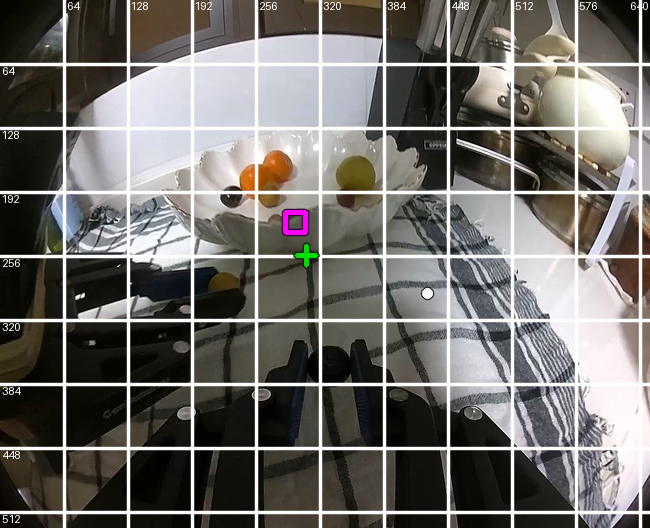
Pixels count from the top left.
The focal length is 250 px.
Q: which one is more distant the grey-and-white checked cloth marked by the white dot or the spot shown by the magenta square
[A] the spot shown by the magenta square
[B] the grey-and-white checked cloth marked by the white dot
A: B
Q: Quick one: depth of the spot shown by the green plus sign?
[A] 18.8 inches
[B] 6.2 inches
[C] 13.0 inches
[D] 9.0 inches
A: D
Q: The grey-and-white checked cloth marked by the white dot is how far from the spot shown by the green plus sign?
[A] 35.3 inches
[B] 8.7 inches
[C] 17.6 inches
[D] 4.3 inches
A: D
